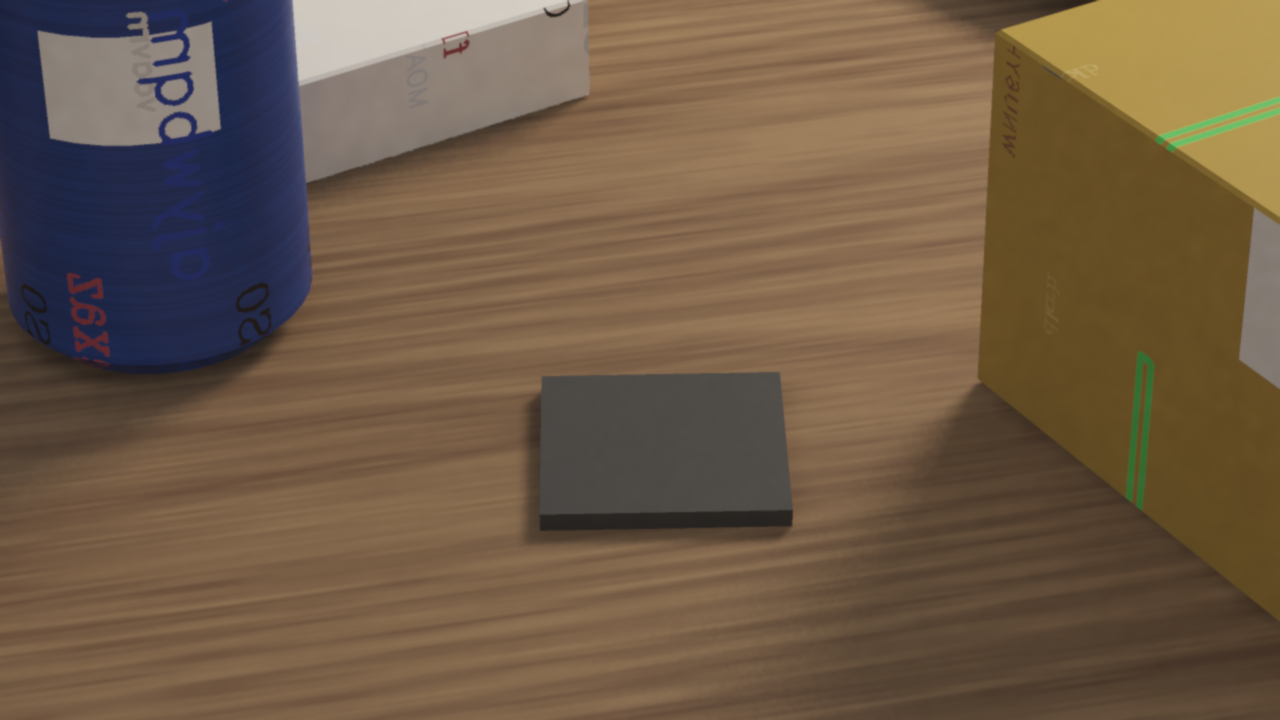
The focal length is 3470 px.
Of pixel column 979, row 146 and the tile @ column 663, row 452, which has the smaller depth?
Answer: The tile @ column 663, row 452.
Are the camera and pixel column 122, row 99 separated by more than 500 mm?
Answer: Yes.
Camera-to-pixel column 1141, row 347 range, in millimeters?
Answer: ~637 mm.
